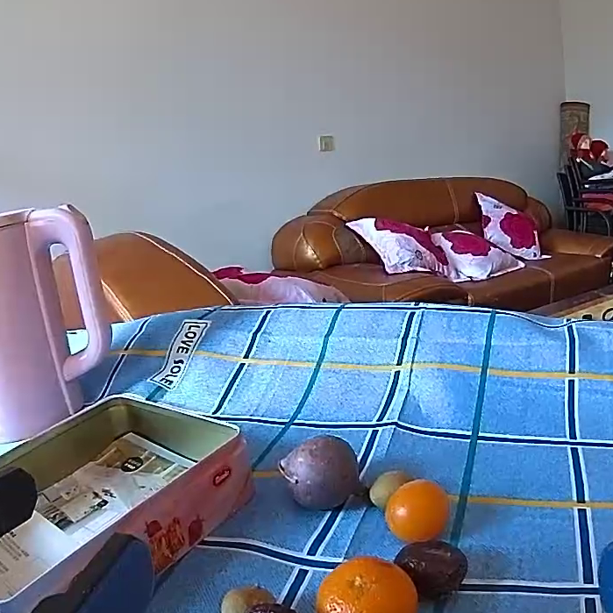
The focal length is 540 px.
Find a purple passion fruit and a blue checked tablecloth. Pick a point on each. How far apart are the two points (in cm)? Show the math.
Purple passion fruit: pixel (320, 471), depth ≈ 32.0 cm
Blue checked tablecloth: pixel (544, 411), depth ≈ 42.7 cm
Offset across the image ≈ 17.4 cm
Depth offset = 42.7 − 32.0 = 10.7 cm
Total distance = √(offset across the image² + depth offset²) = √(17.4² + 10.7²) = 20.4 cm
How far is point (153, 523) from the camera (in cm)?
27.3
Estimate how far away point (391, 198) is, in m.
2.833
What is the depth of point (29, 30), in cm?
159.1
